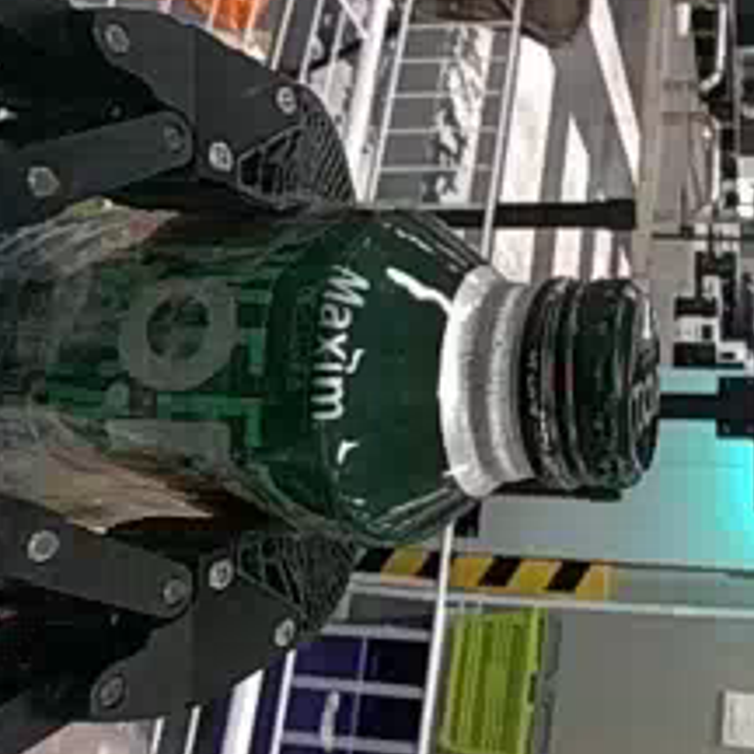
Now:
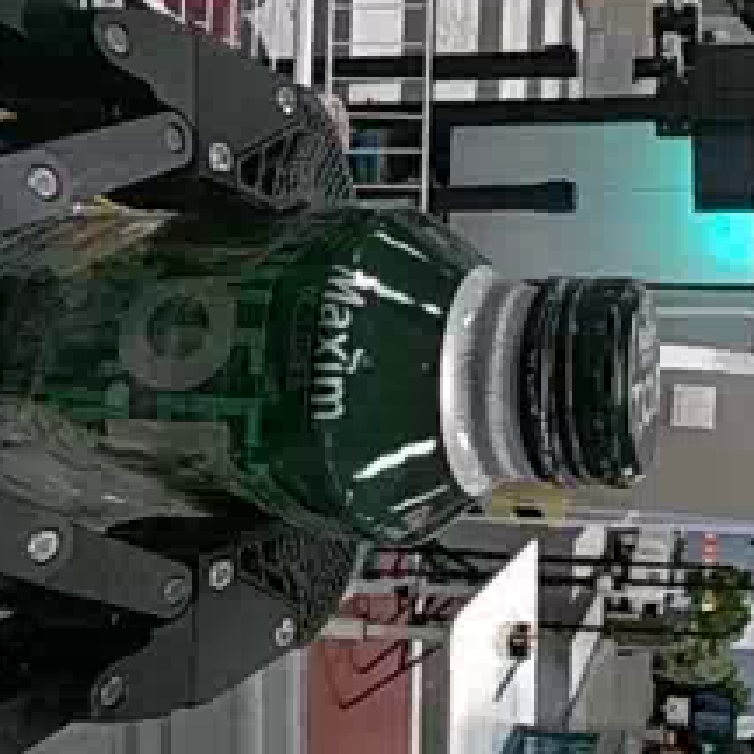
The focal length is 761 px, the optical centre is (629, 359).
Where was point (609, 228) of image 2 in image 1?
[655, 504]
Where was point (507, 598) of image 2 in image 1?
out of view
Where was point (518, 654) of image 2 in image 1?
out of view
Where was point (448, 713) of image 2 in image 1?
out of view
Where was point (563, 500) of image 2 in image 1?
out of view
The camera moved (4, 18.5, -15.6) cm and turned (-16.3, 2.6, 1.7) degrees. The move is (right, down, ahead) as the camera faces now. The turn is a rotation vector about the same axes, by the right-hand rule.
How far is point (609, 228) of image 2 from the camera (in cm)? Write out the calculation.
Same point in image 1: (655, 504)
Lens distortion: small
With the camera's turn undone = (655, 504) rotated by (16.3, -2.6, -1.7) degrees = (621, 285)
Parallax in y = 285 - 228 = 57 px
Pixels from centre = 285 - 359 = -74 px
Depth = (focal length * move down - pixels from centre * move ahead) / parallax = (761 * 18.5 - (-74) * (-15.6)) / 57 = (14078.5 - 1154.4) / 57 = 12924.1 / 57 = 226.7 cm
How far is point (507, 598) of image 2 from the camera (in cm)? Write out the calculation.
Same point in image 1: out of view, so can't triangulate
Depth ≈ 158.1 cm
